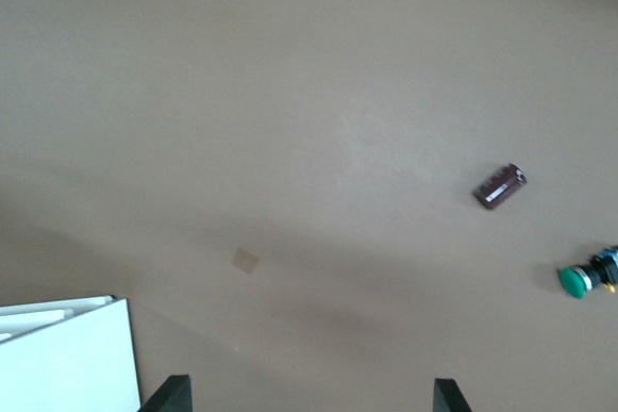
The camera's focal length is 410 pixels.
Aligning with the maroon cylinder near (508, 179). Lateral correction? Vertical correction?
200 millimeters right / 89 millimeters up
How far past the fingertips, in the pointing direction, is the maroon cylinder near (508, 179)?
~306 millimeters
